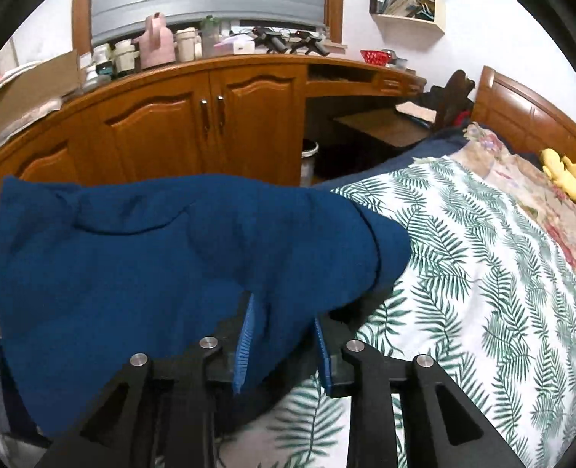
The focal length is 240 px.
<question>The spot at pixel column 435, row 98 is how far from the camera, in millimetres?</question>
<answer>Approximately 1161 mm.</answer>
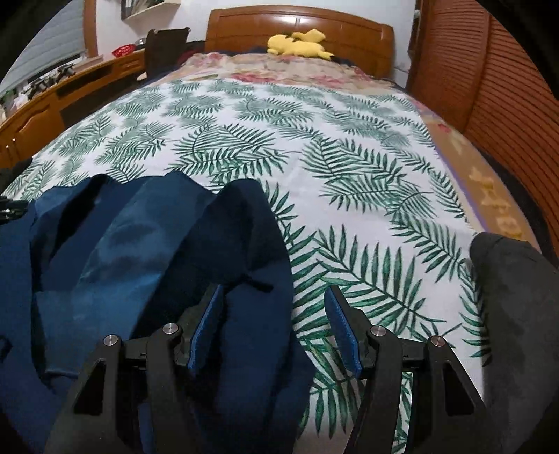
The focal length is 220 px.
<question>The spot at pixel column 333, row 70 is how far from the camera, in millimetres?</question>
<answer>Approximately 955 mm.</answer>
